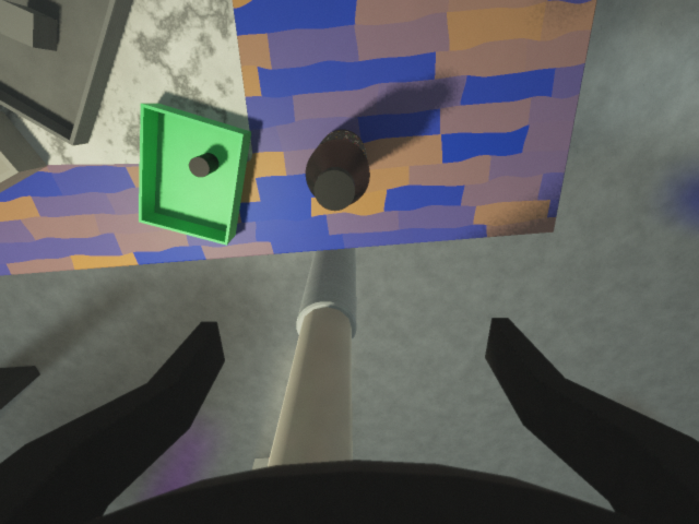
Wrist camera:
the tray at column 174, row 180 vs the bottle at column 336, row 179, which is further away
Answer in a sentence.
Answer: Depth comparison of the tray at column 174, row 180 and the bottle at column 336, row 179: the farther is the tray.
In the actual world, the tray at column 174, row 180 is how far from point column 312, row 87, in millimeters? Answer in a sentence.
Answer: A string stretched from the tray at column 174, row 180 to point column 312, row 87 would measure 206 millimeters.
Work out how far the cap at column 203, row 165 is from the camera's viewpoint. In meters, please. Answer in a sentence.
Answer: In camera coordinates, the cap at column 203, row 165 has a depth of 0.378 meters.
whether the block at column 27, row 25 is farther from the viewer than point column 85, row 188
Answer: Nope
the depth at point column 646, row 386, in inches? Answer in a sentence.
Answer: Seen from the camera, point column 646, row 386 lies at a depth of 57.6 inches.
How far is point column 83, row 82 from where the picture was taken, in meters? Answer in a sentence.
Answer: The range from the camera to point column 83, row 82 is 0.371 meters.
